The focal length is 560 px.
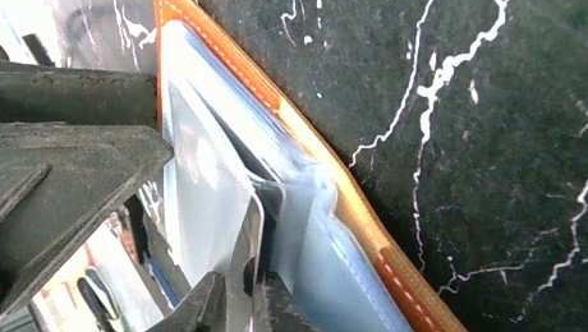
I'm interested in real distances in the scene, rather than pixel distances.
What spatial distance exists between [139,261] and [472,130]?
1.065 ft

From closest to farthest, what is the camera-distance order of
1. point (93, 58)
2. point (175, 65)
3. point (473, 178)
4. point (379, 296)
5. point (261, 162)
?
point (473, 178) < point (379, 296) < point (261, 162) < point (175, 65) < point (93, 58)

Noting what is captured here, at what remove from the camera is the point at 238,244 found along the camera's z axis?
6.03 inches

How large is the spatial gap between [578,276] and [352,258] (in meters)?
0.046

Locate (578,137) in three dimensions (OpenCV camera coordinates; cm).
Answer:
(3.6, -0.3, 7.2)

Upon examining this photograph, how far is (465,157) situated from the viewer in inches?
3.52

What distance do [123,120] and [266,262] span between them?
85 millimetres

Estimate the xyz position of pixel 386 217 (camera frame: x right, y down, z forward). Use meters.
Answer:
(0.019, 0.011, 0.113)

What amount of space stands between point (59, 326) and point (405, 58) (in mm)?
819

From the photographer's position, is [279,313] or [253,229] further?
[253,229]

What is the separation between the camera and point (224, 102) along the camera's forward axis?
14.3 centimetres

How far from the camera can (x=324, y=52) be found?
0.364 feet

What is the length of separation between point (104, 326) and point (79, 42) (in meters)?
0.535

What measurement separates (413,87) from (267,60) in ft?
0.153

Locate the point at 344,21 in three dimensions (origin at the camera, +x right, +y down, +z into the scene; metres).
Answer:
(0.009, -0.026, 0.102)

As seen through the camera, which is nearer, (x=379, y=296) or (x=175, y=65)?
(x=379, y=296)

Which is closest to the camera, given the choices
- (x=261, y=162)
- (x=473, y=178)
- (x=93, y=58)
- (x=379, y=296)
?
(x=473, y=178)

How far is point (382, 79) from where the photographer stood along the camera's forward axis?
9.9 cm

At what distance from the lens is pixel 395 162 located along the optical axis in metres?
0.105

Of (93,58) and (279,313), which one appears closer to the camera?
(279,313)

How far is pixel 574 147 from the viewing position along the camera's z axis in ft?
0.239

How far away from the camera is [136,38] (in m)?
0.206

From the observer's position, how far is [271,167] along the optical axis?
13.1 cm
